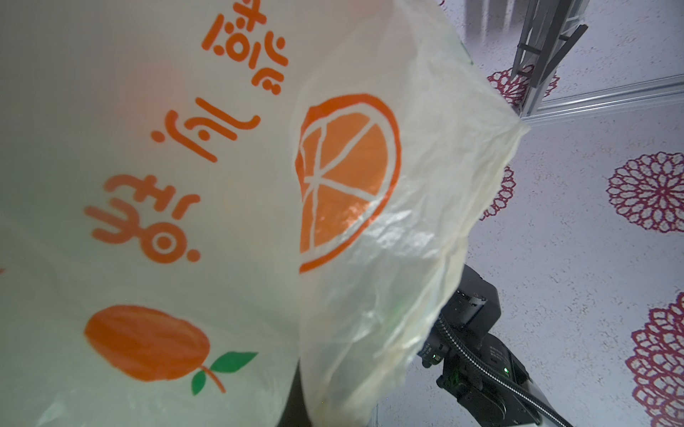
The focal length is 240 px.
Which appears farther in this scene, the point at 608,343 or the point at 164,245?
the point at 608,343

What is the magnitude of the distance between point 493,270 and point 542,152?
327 millimetres

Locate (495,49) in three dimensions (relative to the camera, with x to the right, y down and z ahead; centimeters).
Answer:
(35.8, -31.7, 50.2)

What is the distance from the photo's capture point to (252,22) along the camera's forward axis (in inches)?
4.79

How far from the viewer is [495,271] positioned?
0.661 m

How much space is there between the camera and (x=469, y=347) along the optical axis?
0.260 meters

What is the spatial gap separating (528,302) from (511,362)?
1.507ft

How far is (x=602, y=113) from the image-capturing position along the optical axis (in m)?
0.605

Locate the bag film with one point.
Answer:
(258,184)

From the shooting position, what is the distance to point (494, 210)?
26.99 inches

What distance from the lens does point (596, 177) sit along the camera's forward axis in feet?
1.943

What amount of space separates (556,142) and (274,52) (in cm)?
83.4

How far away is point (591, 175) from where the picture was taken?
0.596 metres

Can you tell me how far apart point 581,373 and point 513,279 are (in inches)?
8.52

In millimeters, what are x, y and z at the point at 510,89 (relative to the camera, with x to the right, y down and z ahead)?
(472, -289, 606)

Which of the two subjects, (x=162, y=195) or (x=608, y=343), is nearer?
(x=162, y=195)

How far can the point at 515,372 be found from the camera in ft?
0.902

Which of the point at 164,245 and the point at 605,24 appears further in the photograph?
the point at 605,24
